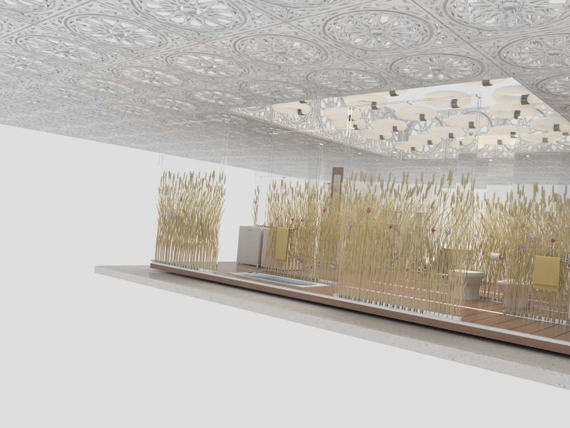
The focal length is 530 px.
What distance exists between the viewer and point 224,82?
729 centimetres

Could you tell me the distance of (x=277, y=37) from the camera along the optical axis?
17.4ft

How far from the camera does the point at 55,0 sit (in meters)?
4.87

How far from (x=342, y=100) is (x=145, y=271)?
18.4 feet

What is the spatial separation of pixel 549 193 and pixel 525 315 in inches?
62.3

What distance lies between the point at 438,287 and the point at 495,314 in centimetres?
116

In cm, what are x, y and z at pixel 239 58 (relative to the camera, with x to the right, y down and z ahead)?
(-53, -179, 614)

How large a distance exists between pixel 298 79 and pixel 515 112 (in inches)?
162

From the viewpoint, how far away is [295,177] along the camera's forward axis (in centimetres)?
944

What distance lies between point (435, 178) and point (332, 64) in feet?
5.93

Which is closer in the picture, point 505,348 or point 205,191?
point 505,348

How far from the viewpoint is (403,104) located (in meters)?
6.66

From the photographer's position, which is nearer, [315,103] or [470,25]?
[470,25]

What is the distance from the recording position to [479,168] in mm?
8495

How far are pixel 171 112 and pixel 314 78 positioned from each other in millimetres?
3948

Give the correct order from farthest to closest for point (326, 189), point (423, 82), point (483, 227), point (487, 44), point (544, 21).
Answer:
point (326, 189)
point (483, 227)
point (423, 82)
point (487, 44)
point (544, 21)

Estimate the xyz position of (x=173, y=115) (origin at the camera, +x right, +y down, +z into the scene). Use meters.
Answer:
(-2.09, -1.86, 10.04)

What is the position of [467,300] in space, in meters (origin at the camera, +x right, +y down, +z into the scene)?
(2.76, 1.32, 7.98)

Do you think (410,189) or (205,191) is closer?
(410,189)

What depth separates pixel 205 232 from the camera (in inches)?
356

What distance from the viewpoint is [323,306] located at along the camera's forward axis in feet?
24.2

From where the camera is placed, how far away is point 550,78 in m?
5.84

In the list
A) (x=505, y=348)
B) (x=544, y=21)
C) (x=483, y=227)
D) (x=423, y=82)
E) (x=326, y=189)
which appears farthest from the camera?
(x=326, y=189)
